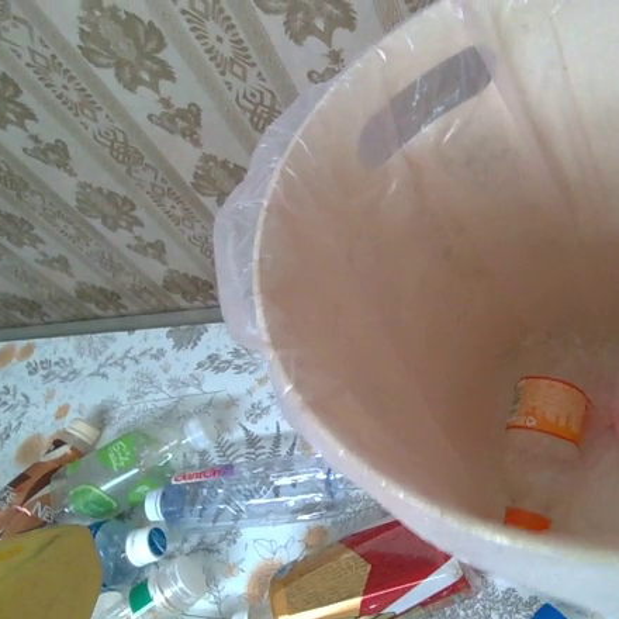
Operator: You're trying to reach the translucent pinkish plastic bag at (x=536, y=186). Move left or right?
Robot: Horizontally, the translucent pinkish plastic bag at (x=536, y=186) is offset from the gripper to the right.
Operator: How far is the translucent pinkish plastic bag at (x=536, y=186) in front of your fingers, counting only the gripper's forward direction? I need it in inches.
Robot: For the fingertips to be even with the translucent pinkish plastic bag at (x=536, y=186), the arm must advance 10.7 in.
